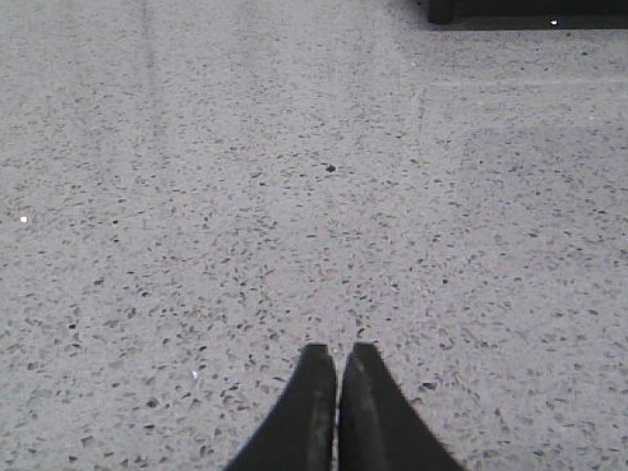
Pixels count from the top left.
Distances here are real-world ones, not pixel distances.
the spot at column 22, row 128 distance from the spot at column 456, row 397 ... 23.3 centimeters.
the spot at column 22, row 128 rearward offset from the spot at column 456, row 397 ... 12.7 centimeters.
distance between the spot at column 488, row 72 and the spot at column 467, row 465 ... 24.7 centimeters.
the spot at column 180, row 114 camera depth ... 30.5 centimeters.
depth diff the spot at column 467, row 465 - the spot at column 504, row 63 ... -20.0 centimeters.
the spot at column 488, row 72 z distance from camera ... 34.1 centimeters.
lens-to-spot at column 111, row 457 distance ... 15.6 centimeters.
